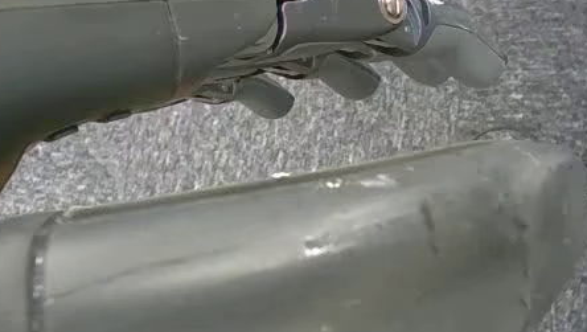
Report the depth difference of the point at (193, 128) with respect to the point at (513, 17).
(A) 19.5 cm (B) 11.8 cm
B

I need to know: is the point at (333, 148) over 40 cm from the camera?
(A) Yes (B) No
A

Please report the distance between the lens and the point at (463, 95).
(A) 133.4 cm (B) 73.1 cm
B

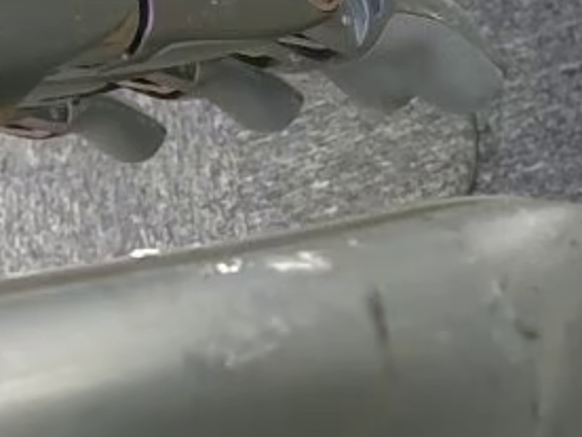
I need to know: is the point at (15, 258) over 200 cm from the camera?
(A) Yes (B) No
B

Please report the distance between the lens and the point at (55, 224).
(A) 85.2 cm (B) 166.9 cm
A

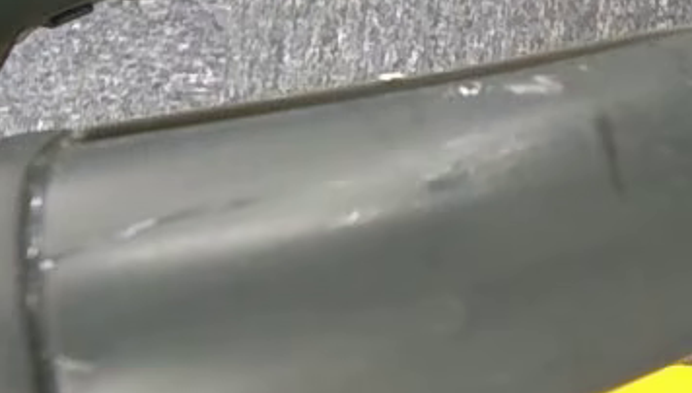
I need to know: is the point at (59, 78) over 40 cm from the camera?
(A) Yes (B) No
A

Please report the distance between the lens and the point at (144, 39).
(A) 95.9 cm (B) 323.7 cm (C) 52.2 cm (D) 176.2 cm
A

